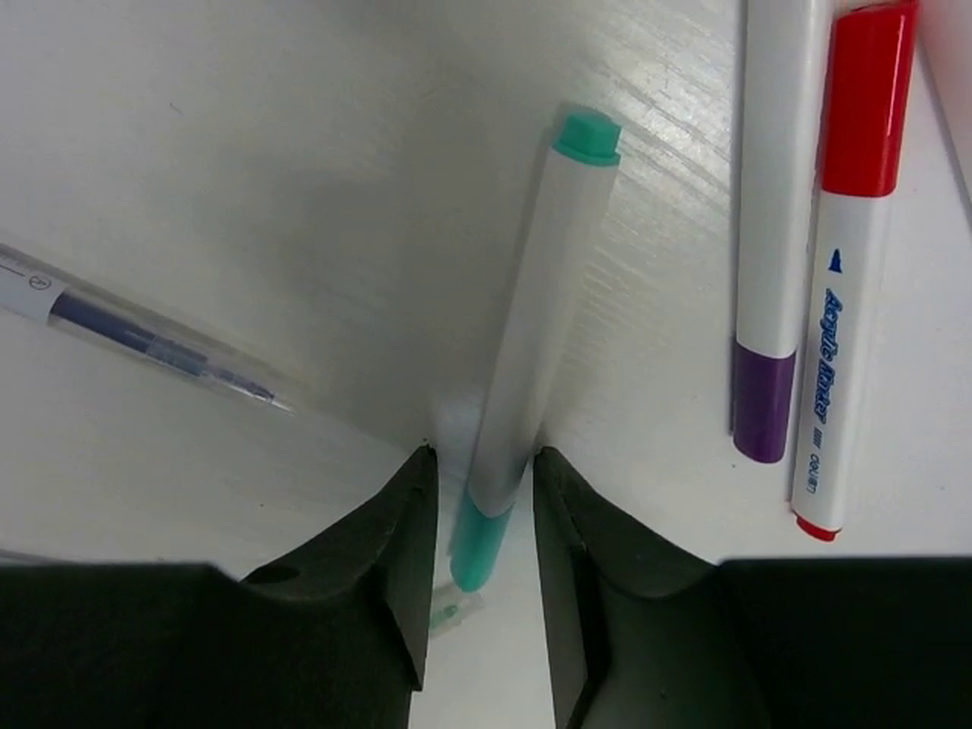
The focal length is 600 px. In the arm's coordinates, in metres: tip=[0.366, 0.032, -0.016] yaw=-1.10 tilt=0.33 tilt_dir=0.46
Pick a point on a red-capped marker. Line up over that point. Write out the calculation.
Red-capped marker: at (872, 56)
Where the gripper would land: (485, 458)
Offset right in the image ≈ 0.066 m
Offset up in the image ≈ 0.089 m
Image right, in the arm's axes = (cos(yaw), sin(yaw)) = (cos(-1.10), sin(-1.10)) = (0.454, -0.891)
Image up, in the arm's axes = (-sin(yaw), cos(yaw)) = (0.891, 0.454)
Move = offset right × image right + offset up × image up = 0.066 × (0.454, -0.891) + 0.089 × (0.891, 0.454) = (0.109, -0.018) m
Target = tip + move = (0.366, 0.032) + (0.109, -0.018) = (0.475, 0.014) m
Length of the move = √(0.109² + (-0.018)²) = 0.110 m
Lined up to begin with (within 0.02 m)? 0.110 ≥ 0.02, so no
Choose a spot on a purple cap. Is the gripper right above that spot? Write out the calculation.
Purple cap: at (761, 378)
Where the gripper would land: (485, 458)
Offset right in the image ≈ 0.061 m
Offset up in the image ≈ 0.026 m
Image right, in the arm's axes = (cos(yaw), sin(yaw)) = (cos(-1.10), sin(-1.10)) = (0.454, -0.891)
Image up, in the arm's axes = (-sin(yaw), cos(yaw)) = (0.891, 0.454)
Move = offset right × image right + offset up × image up = 0.061 × (0.454, -0.891) + 0.026 × (0.891, 0.454) = (0.051, -0.043) m
Target = tip + move = (0.366, 0.032) + (0.051, -0.043) = (0.417, -0.011) m
Length of the move = √(0.051² + (-0.043)²) = 0.067 m
Lined up (within 0.02 m)? 0.067 ≥ 0.02, so no
